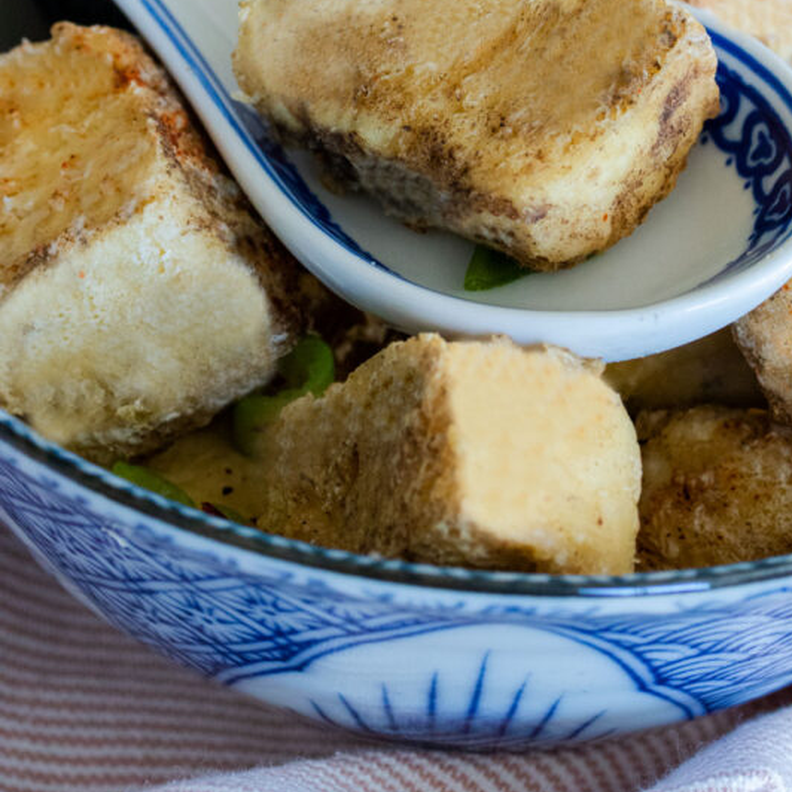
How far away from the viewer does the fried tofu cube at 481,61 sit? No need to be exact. The camera is 19 centimeters from the fried tofu cube at 481,61.
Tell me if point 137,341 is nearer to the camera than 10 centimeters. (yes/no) no
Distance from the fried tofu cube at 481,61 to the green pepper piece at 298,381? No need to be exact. It comes to 3 centimeters.
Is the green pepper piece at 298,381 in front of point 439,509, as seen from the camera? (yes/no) no
